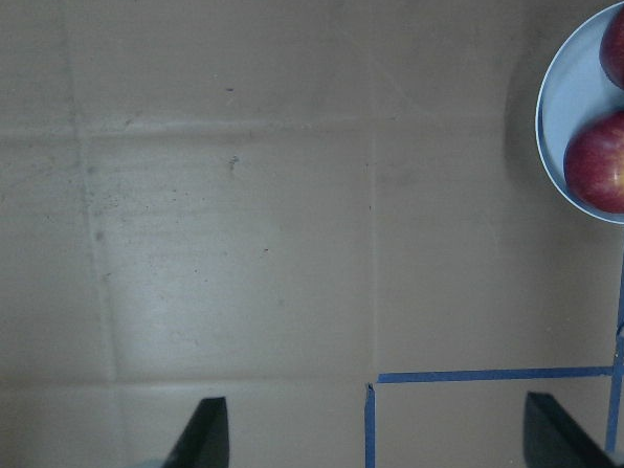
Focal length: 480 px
Q1. Tell me how to nudge the arm so it's aiming right at the apple at (618, 157). No need to be exact.
A1. right 19 centimetres / up 9 centimetres

Q2. How far ahead of the fingertips, along the approach axis, is the apple at (618, 157)? No need to be exact.
A2. 20 centimetres

